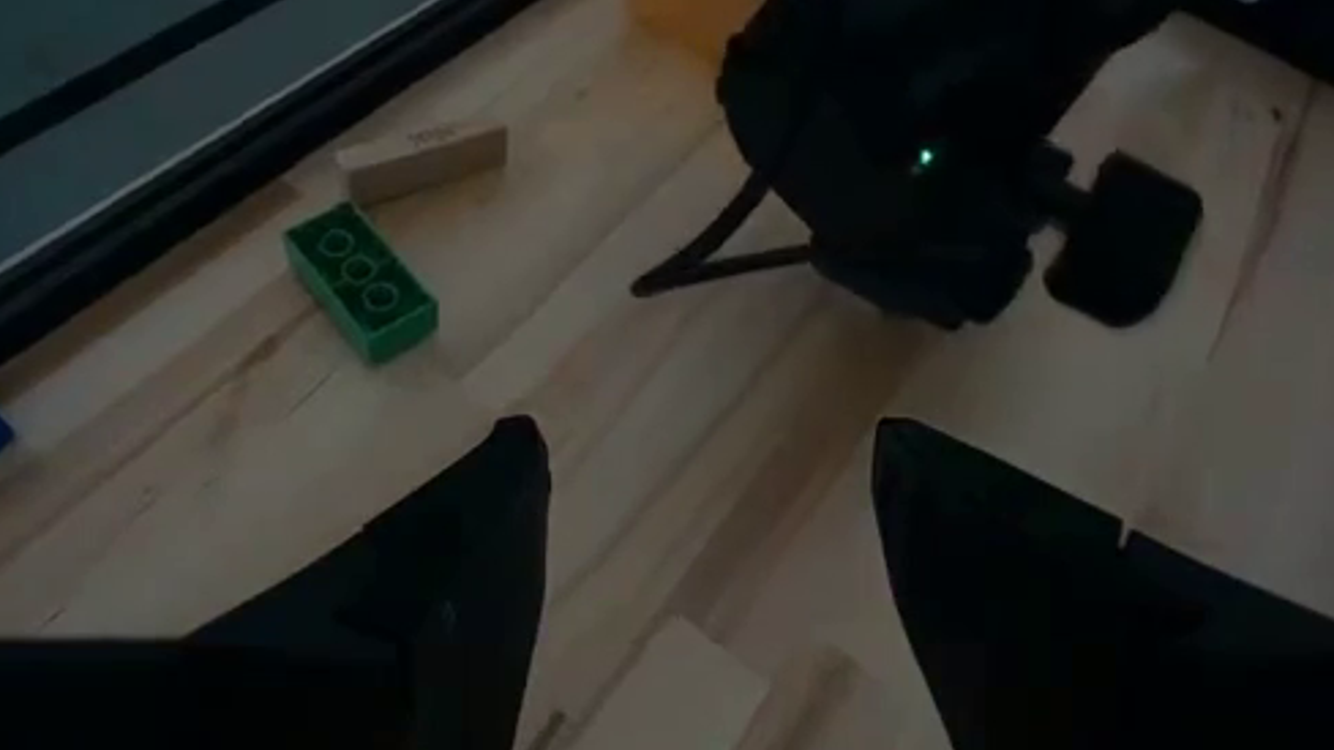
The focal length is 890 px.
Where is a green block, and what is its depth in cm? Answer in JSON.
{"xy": [358, 279], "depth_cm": 35.4}
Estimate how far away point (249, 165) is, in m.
0.38
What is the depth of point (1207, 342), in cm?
42.0
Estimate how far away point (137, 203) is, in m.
0.36
